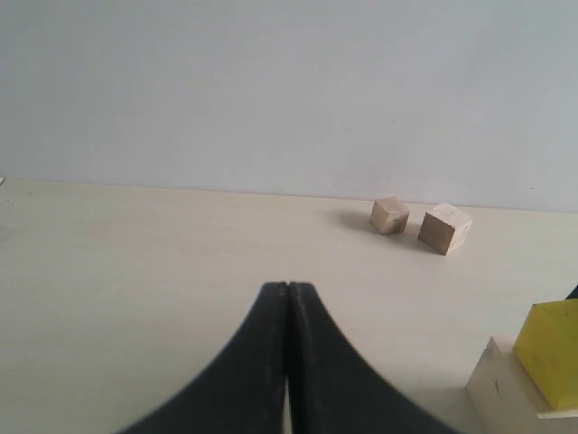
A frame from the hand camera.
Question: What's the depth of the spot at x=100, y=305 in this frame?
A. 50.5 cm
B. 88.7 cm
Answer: A

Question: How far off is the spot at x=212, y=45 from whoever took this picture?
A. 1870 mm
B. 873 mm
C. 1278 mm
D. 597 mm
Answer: D

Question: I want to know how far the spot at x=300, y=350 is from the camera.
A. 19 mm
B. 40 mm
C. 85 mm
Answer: C

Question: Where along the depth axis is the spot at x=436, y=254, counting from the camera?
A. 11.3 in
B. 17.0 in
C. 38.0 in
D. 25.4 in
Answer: D

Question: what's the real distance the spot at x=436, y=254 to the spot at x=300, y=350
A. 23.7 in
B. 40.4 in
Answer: A

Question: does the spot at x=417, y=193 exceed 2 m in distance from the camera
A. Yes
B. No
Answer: B

